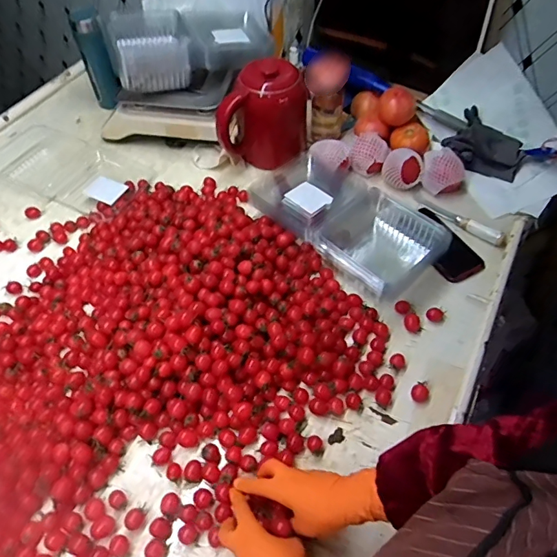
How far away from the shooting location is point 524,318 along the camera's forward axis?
1.223m

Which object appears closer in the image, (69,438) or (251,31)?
(69,438)

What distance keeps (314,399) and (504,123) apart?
2.344 feet

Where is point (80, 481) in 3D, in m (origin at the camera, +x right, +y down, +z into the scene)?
(-0.263, 0.269, 0.618)

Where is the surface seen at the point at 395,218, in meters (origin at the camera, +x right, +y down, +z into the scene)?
(0.219, -0.112, 0.869)

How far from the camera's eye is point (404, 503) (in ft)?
1.505

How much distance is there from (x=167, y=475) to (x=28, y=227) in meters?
0.589

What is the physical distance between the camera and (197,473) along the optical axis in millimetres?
631

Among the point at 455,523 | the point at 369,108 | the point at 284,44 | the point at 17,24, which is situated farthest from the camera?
the point at 17,24

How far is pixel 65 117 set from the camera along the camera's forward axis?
1.167 metres

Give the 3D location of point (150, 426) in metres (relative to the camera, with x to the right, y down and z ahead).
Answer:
(-0.181, 0.211, 0.662)

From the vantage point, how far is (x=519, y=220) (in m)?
0.893

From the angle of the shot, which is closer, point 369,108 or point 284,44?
point 369,108

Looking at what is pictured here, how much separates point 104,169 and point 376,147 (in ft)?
1.885

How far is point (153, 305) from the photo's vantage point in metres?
0.739

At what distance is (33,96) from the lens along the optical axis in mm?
1171

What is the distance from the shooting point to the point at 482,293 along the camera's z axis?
2.591ft

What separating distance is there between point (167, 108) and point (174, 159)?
0.357 feet

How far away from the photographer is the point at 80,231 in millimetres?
914

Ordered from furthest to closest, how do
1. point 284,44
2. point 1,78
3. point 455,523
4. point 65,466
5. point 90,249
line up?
point 1,78 → point 284,44 → point 90,249 → point 65,466 → point 455,523

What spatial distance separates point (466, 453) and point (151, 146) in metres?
0.914

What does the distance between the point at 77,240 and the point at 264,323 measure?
426 mm

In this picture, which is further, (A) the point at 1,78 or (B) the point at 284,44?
(A) the point at 1,78
